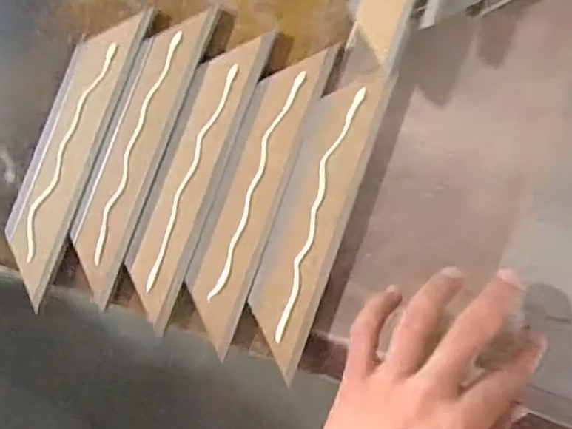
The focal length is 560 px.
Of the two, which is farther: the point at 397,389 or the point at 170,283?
the point at 170,283

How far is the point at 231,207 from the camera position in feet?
1.266

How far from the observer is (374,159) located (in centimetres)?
38.1

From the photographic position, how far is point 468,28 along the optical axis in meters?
0.378

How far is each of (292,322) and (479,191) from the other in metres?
0.149

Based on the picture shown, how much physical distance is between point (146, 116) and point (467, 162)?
0.221 meters

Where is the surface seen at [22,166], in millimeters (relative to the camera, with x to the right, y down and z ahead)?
(-193, -36, 403)

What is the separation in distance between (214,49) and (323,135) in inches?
3.94

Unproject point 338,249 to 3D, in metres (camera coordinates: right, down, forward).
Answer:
(0.035, 0.024, 0.378)

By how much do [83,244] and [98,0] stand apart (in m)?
0.178

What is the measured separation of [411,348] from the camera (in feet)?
1.031

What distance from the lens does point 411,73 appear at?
38.4 cm

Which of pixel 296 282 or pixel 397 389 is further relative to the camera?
pixel 296 282

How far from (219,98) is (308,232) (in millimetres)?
113

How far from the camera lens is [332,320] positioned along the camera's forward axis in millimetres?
378

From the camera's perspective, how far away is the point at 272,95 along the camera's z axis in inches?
15.16

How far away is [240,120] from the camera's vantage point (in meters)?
0.388

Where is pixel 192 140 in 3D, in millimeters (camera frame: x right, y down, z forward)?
(-66, -52, 391)

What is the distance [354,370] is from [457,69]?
0.685 feet

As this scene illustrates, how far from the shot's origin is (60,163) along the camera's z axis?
0.392m
